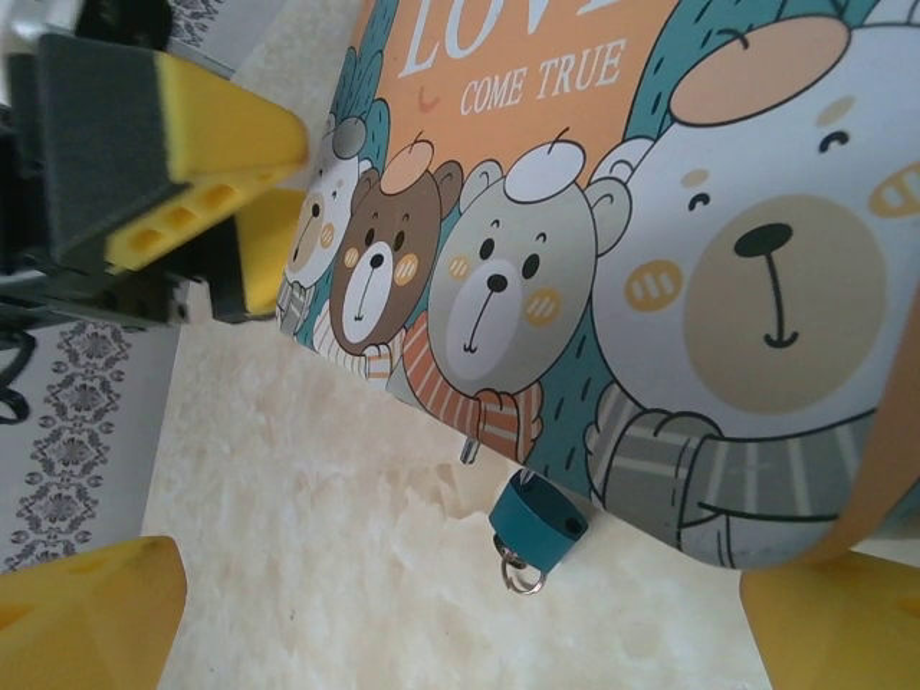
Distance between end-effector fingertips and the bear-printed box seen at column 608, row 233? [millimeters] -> approximately 58 millimeters
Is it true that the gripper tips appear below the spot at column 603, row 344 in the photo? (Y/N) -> Y
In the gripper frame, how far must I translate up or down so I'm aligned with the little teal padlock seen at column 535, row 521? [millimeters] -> down 37 millimeters
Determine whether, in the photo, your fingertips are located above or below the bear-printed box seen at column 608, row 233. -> below
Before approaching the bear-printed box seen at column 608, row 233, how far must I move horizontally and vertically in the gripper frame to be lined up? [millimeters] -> right 22 millimeters, up 51 millimeters
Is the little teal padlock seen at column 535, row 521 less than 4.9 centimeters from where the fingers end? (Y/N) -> N
